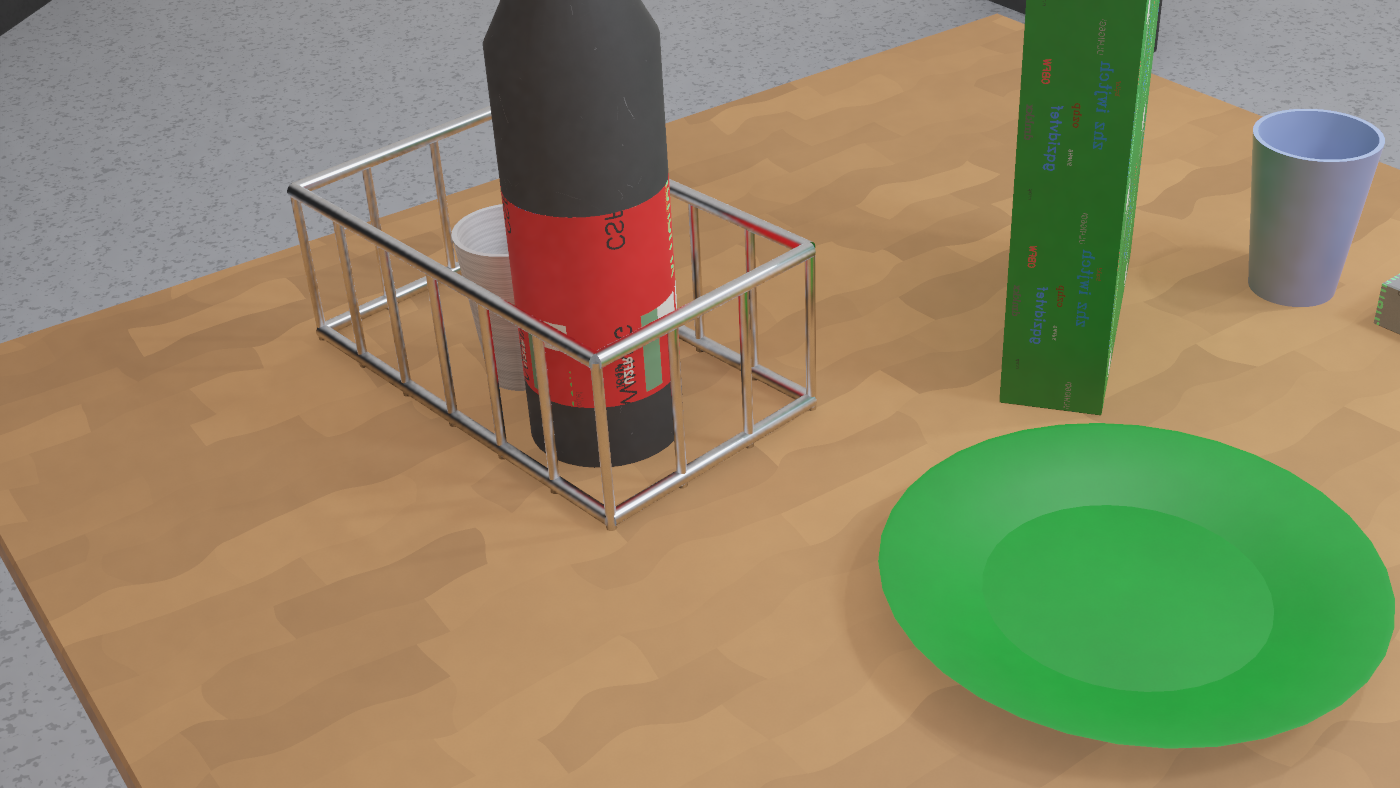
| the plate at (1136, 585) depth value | 0.797 m |
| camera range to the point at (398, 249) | 0.901 m |
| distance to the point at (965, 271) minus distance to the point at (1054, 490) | 0.210 m |
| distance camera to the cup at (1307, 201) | 0.964 m |
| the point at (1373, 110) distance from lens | 2.981 m |
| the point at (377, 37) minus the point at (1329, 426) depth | 2.604 m |
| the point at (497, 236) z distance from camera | 0.970 m |
